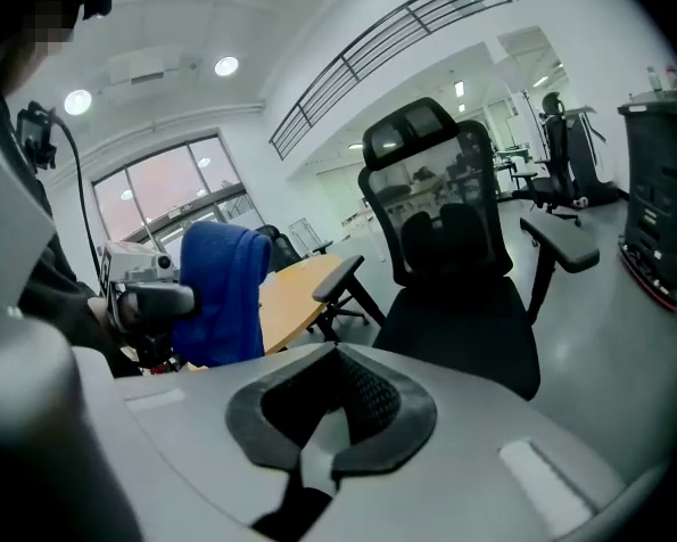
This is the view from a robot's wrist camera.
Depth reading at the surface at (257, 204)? 399 cm
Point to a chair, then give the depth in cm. (456, 260), 56 cm
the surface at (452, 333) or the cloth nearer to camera the cloth
